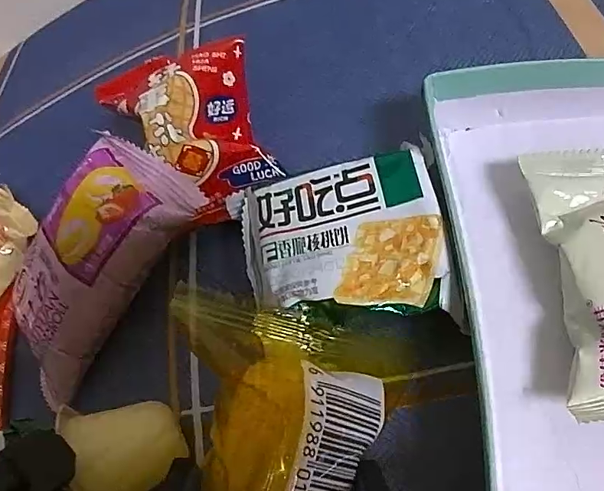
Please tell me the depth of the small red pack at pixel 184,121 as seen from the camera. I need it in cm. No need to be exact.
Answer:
17cm
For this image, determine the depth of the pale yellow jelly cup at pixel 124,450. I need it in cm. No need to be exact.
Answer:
13cm
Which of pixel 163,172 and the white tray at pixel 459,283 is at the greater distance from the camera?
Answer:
pixel 163,172
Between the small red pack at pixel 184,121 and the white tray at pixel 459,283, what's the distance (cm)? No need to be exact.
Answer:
12cm
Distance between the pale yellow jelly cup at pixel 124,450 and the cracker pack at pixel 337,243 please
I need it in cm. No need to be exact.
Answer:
9cm
